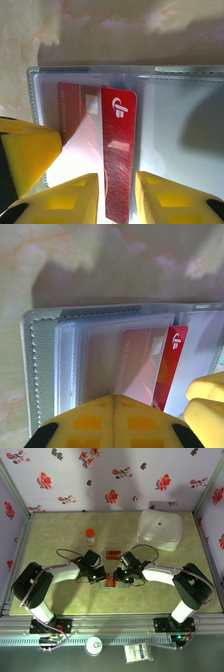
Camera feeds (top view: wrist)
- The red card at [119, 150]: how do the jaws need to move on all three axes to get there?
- right: 0.2 centimeters / up: 0.6 centimeters / forward: 1.6 centimeters
